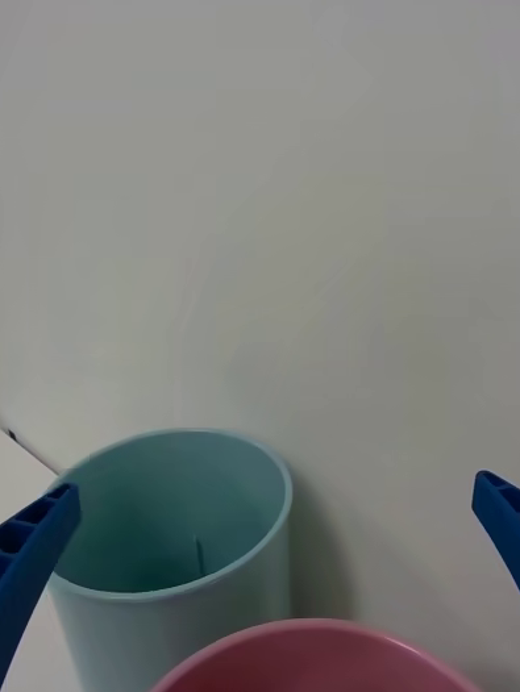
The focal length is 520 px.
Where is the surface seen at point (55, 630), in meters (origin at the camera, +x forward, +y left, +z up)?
(0.504, 0.199, -0.278)

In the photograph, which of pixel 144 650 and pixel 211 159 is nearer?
pixel 144 650

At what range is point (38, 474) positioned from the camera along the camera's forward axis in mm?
751

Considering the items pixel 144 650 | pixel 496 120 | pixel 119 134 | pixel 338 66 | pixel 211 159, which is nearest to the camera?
pixel 496 120

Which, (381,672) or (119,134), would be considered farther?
(119,134)

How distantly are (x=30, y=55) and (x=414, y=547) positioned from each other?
49.9 centimetres

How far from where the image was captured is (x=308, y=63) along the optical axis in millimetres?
268

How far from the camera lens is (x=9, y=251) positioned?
62.8 cm

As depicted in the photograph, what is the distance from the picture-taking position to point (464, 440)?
10.83 inches

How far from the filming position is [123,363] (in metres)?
0.515

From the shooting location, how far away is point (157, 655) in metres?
0.284

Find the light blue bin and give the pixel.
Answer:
(174, 579)

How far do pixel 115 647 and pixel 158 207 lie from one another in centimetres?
29.4

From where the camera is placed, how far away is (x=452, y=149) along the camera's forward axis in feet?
0.759

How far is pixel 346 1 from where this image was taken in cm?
24.3

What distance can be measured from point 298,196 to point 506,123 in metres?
0.119

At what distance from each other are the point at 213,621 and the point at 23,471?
576 mm

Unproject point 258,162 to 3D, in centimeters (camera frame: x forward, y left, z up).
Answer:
(31.2, 0.1, 11.1)
